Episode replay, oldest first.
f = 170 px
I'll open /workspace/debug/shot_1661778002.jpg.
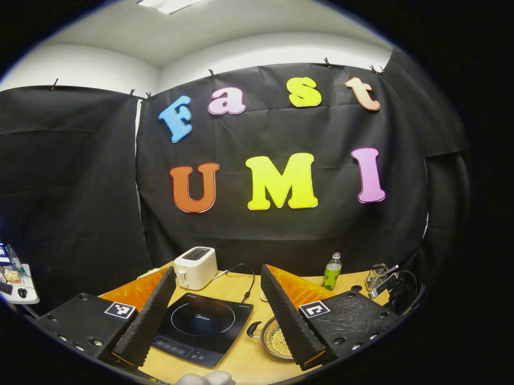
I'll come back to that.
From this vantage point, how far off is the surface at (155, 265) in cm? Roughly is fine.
Around 93 centimeters.
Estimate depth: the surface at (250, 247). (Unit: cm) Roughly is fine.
Its depth is about 82 centimeters.
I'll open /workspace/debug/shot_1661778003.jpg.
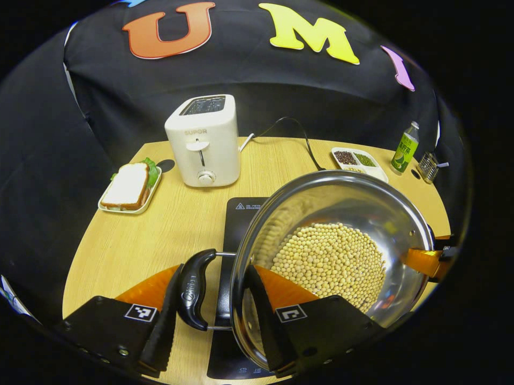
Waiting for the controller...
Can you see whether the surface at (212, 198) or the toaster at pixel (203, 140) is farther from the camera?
Looks like the surface at (212, 198).
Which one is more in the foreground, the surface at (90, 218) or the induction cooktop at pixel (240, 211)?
That would be the induction cooktop at pixel (240, 211).
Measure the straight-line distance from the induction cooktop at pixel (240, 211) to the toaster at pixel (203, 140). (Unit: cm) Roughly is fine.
About 14 centimeters.
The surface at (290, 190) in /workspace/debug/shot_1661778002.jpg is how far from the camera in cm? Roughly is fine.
Around 80 centimeters.
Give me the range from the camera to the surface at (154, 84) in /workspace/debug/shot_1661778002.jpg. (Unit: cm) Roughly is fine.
126 centimeters.
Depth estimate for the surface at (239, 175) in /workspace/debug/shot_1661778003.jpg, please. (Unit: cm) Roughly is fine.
Maybe 37 centimeters.
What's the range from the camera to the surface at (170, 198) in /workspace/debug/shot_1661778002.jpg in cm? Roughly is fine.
89 centimeters or so.
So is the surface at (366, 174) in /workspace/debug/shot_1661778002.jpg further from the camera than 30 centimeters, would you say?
Yes
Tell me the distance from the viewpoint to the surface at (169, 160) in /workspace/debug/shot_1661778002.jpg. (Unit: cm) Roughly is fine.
Close to 91 centimeters.
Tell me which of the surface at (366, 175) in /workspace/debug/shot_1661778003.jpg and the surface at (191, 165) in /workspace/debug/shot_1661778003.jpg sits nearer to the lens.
The surface at (366, 175) in /workspace/debug/shot_1661778003.jpg, I think.
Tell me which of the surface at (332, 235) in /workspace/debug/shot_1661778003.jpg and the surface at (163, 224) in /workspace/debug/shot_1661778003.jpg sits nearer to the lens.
Going with the surface at (332, 235) in /workspace/debug/shot_1661778003.jpg.
